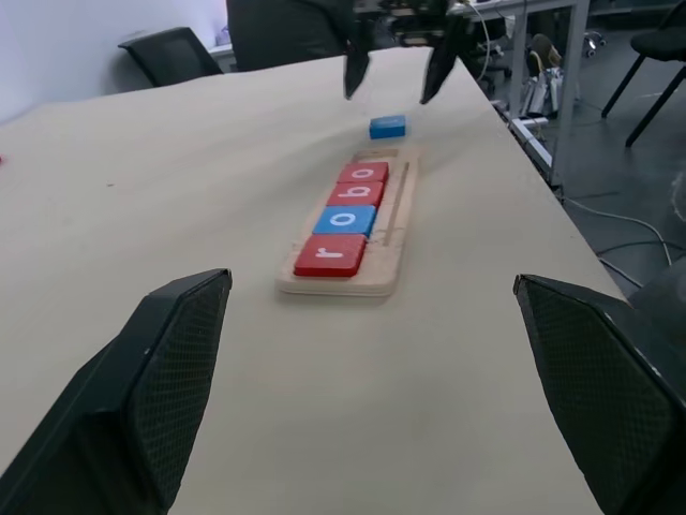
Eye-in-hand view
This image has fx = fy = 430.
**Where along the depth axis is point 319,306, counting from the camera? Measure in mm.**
Roughly 192 millimetres

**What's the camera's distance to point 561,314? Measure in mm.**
Roughly 83 millimetres

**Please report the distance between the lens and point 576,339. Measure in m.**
Roughly 0.077 metres

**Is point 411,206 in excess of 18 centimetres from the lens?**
Yes

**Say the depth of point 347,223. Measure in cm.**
Roughly 22.3 centimetres

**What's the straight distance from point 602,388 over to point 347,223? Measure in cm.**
Roughly 16.4 centimetres

